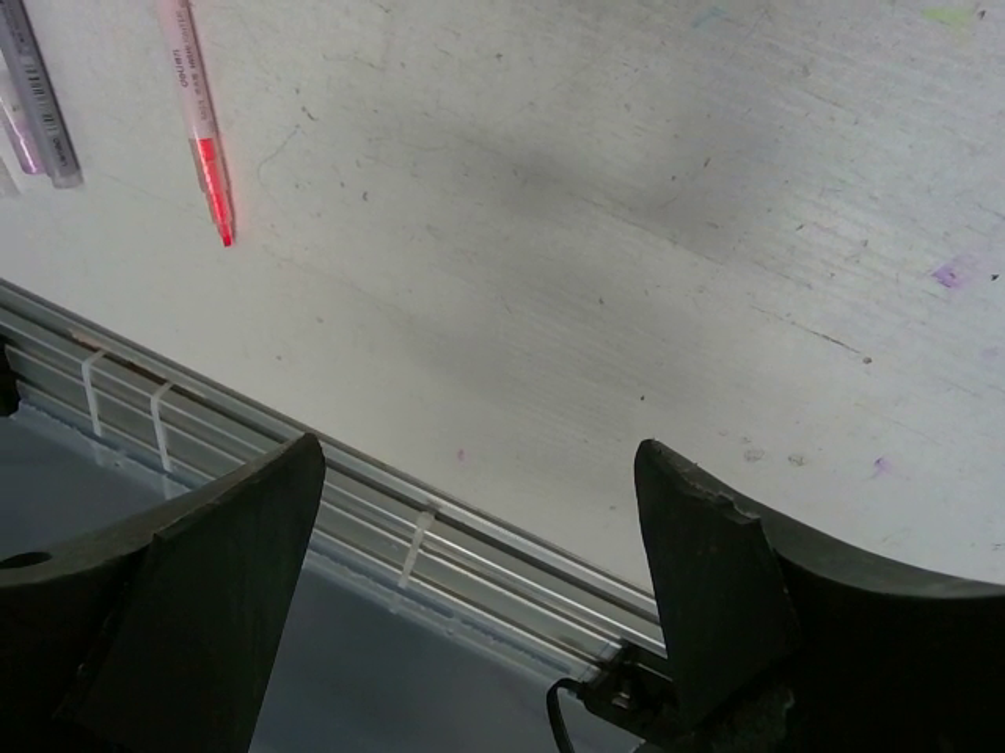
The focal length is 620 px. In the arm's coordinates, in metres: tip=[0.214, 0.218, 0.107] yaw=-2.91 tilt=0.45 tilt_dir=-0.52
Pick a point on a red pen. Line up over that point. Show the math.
Red pen: at (208, 141)
Spot straight below the gripper: (573, 295)
Gap right in the picture ≈ -0.143 m
Gap up in the picture ≈ 0.045 m
Picture right, in the arm's axes = (cos(yaw), sin(yaw)) = (cos(-2.91), sin(-2.91)) = (-0.973, -0.230)
Picture up, in the arm's axes = (-sin(yaw), cos(yaw)) = (0.230, -0.973)
Move = gap right · picture right + gap up · picture up = -0.143 · (-0.973, -0.230) + 0.045 · (0.230, -0.973) = (0.149, -0.011) m
Target = tip + move = (0.214, 0.218) + (0.149, -0.011) = (0.363, 0.207) m
Length of the move = √(0.149² + (-0.011)²) = 0.149 m
Lined up to begin with (within 0.02 m)? 0.149 ≥ 0.02, so no
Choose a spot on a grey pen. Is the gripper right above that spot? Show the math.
Grey pen: at (51, 141)
Spot straight below the gripper: (573, 295)
Gap right in the picture ≈ -0.223 m
Gap up in the picture ≈ 0.040 m
Picture right, in the arm's axes = (cos(yaw), sin(yaw)) = (cos(-2.91), sin(-2.91)) = (-0.973, -0.230)
Picture up, in the arm's axes = (-sin(yaw), cos(yaw)) = (0.230, -0.973)
Move = gap right · picture right + gap up · picture up = -0.223 · (-0.973, -0.230) + 0.040 · (0.230, -0.973) = (0.226, 0.012) m
Target = tip + move = (0.214, 0.218) + (0.226, 0.012) = (0.440, 0.230) m
Length of the move = √(0.226² + 0.012²) = 0.226 m
Lined up (within 0.02 m)? 0.226 ≥ 0.02, so no
